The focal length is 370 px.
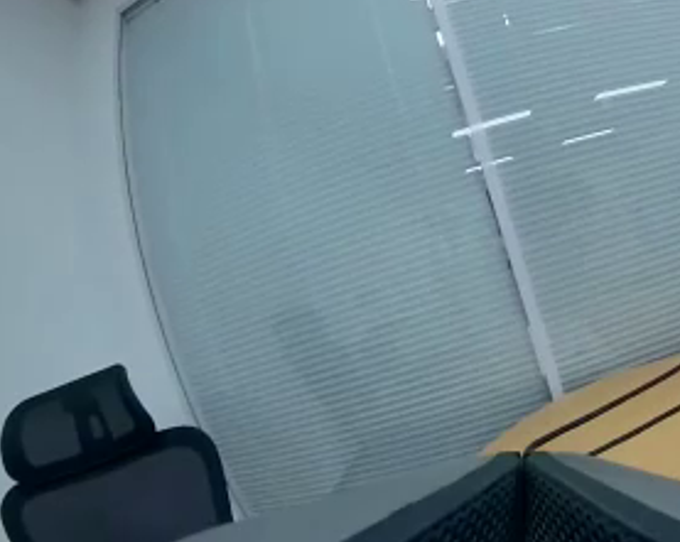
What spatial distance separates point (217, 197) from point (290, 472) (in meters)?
0.819

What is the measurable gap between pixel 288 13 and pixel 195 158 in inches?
19.24

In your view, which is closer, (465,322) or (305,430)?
(465,322)

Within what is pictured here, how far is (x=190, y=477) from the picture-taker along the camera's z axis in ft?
2.360

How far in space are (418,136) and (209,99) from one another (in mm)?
653

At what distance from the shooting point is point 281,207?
104.5cm

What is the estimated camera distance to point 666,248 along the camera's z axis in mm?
655

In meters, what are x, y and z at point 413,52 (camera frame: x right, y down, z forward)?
(0.150, -0.565, 0.883)

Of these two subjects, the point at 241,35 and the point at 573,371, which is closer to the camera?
the point at 573,371

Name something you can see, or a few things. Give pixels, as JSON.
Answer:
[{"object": "strings", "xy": [634, 393]}]

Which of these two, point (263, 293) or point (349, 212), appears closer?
point (349, 212)

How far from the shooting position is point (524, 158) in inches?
31.06

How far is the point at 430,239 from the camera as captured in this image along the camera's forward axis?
89.2 centimetres

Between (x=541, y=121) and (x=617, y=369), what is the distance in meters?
0.670

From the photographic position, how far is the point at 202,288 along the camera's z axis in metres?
1.164

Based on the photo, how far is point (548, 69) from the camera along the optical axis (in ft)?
2.455

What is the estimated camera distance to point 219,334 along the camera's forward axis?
1154 mm

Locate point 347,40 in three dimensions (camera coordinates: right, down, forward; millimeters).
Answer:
(-21, -616, 952)
